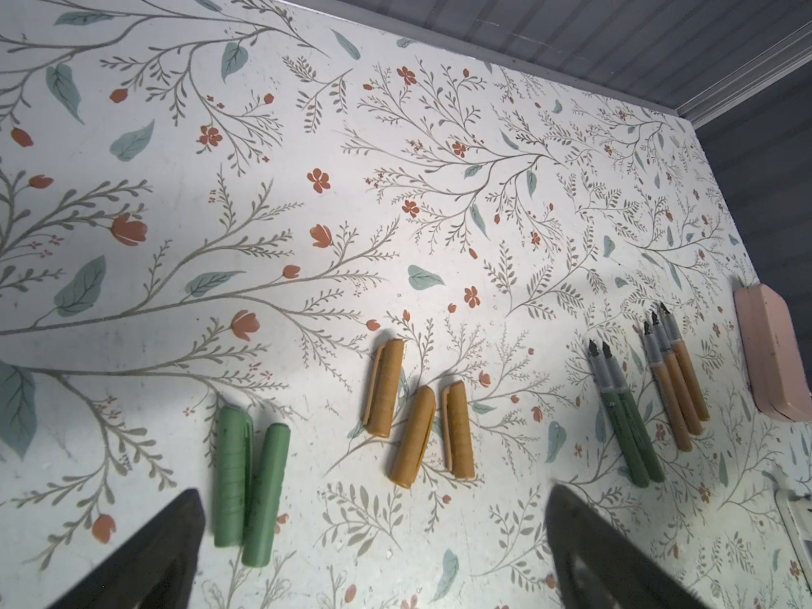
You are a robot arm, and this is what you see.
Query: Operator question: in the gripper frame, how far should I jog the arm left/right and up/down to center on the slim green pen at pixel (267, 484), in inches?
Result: You'd move 2.0 inches to the left and 2.3 inches down.
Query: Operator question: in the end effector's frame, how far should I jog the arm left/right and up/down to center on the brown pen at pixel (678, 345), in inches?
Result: In the gripper's own frame, pointing the fingers straight at the brown pen at pixel (678, 345) calls for a shift of 13.0 inches to the right and 4.4 inches down.
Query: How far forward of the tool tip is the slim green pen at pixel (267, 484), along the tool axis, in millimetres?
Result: 50 millimetres ahead.
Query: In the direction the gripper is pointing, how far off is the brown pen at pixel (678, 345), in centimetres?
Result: 25.1 centimetres more.
